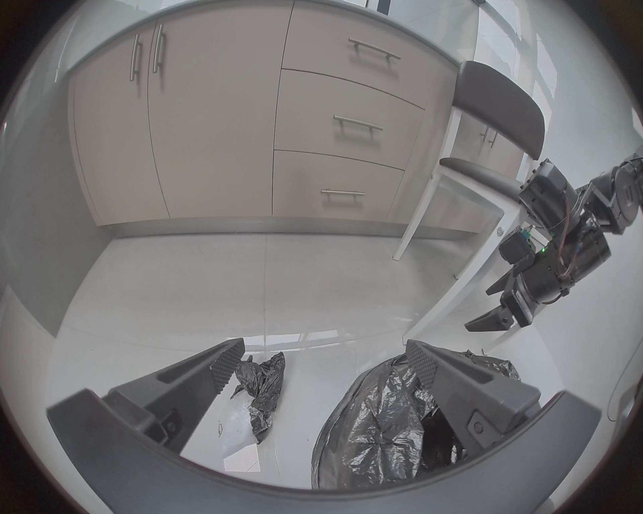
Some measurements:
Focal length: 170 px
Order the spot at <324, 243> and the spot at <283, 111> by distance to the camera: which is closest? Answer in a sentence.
Comparing how far the spot at <324, 243> and the spot at <283, 111> are from the camera, the nearer is the spot at <283, 111>.
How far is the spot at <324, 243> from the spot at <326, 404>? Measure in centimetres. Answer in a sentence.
Measured point to point, the spot at <324, 243> and the spot at <326, 404> are 54.6 centimeters apart.
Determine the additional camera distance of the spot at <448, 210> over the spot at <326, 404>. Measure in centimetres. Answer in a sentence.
The spot at <448, 210> is farther from the camera than the spot at <326, 404> by 41.8 centimeters.
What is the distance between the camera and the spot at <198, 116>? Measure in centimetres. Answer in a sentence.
The spot at <198, 116> lies at roughly 31.5 centimeters from the camera.
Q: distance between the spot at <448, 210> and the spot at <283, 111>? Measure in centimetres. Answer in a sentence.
Between the spot at <448, 210> and the spot at <283, 111>, the distance is 81.6 centimeters.
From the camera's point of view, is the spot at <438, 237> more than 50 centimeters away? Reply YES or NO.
YES
